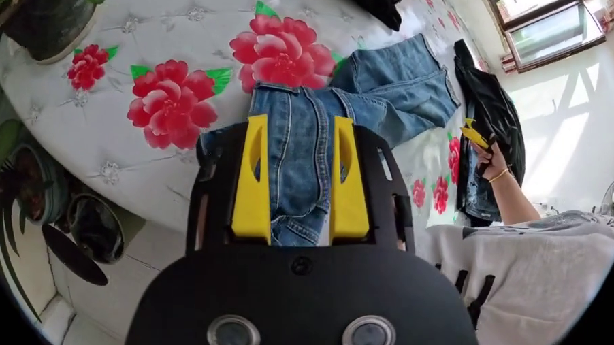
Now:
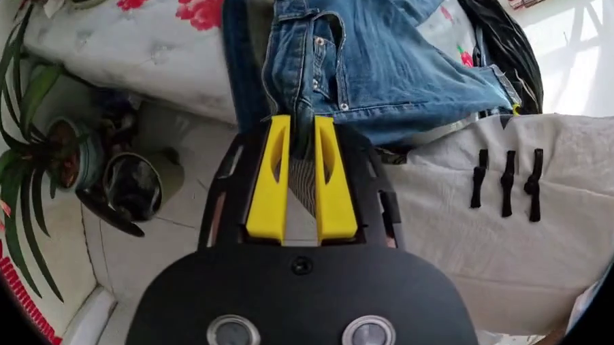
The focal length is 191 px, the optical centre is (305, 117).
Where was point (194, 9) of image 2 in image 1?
[151, 105]
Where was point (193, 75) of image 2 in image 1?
[150, 205]
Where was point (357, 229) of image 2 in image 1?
on the gripper
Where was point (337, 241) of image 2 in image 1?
on the gripper
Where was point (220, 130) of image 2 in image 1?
hidden
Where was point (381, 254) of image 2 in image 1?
on the gripper
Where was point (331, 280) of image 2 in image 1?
on the gripper
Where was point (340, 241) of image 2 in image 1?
on the gripper
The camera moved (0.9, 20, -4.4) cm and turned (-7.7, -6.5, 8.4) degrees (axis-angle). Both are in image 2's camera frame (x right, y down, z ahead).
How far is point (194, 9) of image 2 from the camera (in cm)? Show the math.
Same point in image 1: (151, 105)
Lens distortion: too large to triangulate
Depth ≈ 30.4 cm
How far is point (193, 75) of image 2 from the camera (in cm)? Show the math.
Same point in image 1: (150, 205)
Lens distortion: too large to triangulate
Depth ≈ 29.3 cm
